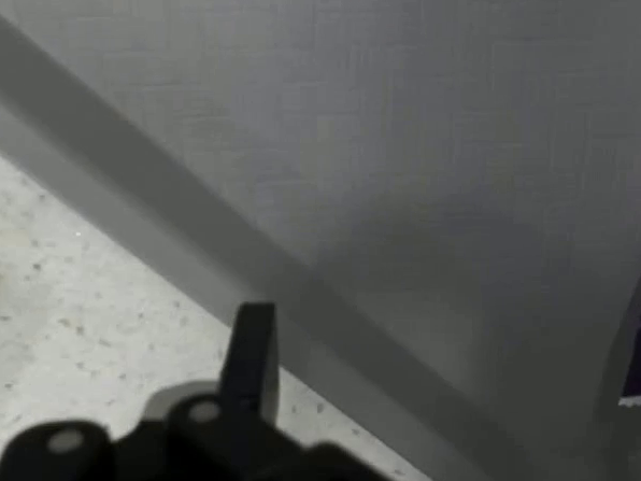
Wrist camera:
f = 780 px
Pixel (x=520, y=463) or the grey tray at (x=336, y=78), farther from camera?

Pixel (x=520, y=463), I'd say.

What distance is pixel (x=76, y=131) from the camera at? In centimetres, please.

It's 18 cm away.

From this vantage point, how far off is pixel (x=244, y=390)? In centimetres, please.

12 cm, roughly.

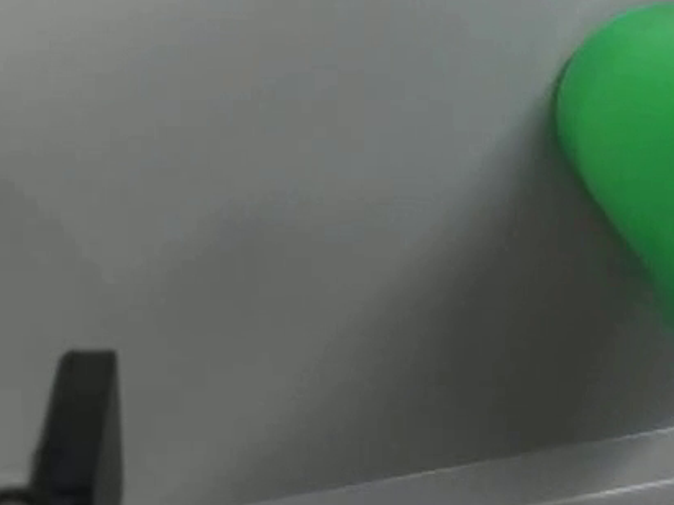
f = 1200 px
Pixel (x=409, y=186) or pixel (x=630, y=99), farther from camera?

Pixel (x=409, y=186), I'd say.

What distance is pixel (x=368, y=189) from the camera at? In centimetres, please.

It's 35 cm away.

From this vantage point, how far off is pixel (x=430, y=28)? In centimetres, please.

33 cm, roughly.

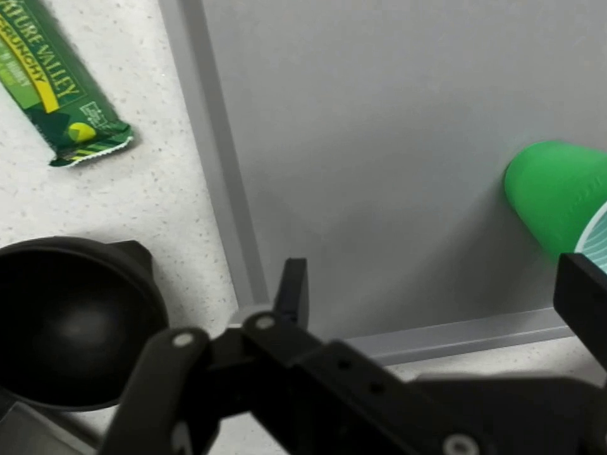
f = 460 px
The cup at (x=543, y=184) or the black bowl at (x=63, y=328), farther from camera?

The black bowl, I'd say.

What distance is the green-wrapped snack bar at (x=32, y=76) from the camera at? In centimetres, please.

It's 27 cm away.

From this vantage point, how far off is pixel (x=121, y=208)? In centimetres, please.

33 cm, roughly.

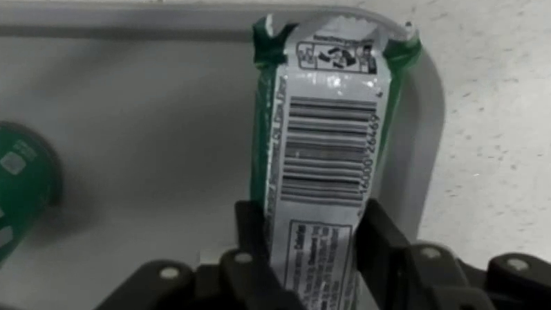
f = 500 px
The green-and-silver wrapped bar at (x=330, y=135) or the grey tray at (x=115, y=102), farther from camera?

The grey tray, I'd say.

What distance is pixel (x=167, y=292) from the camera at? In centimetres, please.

It's 11 cm away.

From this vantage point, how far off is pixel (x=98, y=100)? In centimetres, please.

26 cm, roughly.

